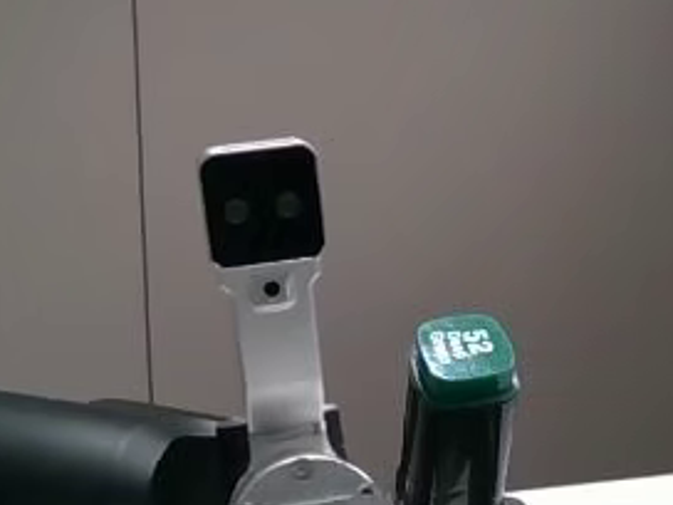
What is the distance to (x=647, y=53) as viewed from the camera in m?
1.800

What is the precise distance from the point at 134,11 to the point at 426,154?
1.801ft

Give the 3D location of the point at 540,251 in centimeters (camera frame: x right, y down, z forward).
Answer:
(38.3, -0.2, 181.0)

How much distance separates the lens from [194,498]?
446 millimetres

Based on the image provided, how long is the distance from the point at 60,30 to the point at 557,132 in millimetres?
882

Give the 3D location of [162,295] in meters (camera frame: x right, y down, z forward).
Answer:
(-0.293, 0.073, 1.656)

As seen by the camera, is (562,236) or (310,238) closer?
(310,238)

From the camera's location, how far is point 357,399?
176.6 centimetres

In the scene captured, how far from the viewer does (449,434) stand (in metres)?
0.155

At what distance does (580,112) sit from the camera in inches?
70.32

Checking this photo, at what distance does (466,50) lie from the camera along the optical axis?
5.622 feet

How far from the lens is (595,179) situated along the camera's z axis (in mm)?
1814

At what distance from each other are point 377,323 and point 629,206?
0.541 metres

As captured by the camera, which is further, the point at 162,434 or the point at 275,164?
the point at 162,434

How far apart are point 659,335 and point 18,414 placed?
165.8 centimetres

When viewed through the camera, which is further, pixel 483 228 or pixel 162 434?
pixel 483 228

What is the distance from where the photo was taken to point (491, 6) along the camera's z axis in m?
1.711
